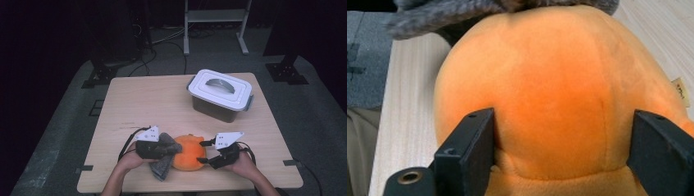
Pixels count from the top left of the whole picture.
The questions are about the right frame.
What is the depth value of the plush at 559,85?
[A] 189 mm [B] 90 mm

B

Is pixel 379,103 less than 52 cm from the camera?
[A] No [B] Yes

A

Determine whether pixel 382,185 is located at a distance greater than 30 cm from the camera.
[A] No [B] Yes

A

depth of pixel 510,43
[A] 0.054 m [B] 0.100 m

B

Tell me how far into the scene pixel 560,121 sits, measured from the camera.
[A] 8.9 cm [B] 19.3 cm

A

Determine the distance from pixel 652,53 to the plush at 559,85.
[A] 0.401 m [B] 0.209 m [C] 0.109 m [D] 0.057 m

B

